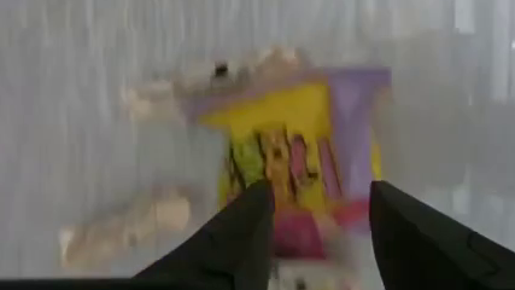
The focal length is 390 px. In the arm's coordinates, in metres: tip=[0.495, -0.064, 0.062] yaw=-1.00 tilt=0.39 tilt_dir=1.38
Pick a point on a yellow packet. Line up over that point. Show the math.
Yellow packet: at (285, 155)
Spot straight below the gripper: (346, 170)
Gap right in the picture: about -0.024 m
Gap up in the picture: about 0.005 m
Picture right, in the arm's axes = (cos(yaw), sin(yaw)) = (cos(-1.00), sin(-1.00)) = (0.540, -0.841)
Picture up, in the arm's axes = (-sin(yaw), cos(yaw)) = (0.841, 0.540)
Move = gap right * picture right + gap up * picture up = -0.024 * (0.540, -0.841) + 0.005 * (0.841, 0.540) = (-0.009, 0.023) m
New position = tip + move = (0.495, -0.064) + (-0.009, 0.023) = (0.486, -0.041) m
Length of the move = sqrt((-0.009)^2 + 0.023^2) = 0.025 m
Lined up before moving (within 0.02 m)? 0.025 >= 0.02, so no
